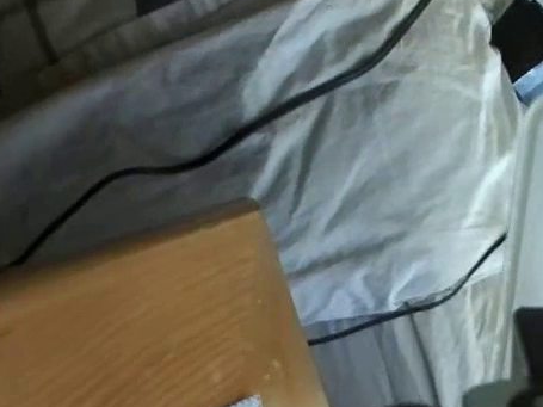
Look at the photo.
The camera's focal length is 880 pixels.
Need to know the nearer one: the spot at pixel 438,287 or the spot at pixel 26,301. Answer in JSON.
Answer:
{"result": "spot at pixel 26,301"}
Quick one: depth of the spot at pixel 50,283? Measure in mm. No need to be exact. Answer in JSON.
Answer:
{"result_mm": 303}
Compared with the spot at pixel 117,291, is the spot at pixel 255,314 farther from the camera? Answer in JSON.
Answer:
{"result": true}
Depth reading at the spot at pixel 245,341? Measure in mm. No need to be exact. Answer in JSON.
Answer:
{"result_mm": 389}
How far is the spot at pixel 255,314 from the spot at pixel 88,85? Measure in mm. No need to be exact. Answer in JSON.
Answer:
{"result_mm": 314}
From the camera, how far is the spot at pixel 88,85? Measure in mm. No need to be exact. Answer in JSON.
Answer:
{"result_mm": 660}
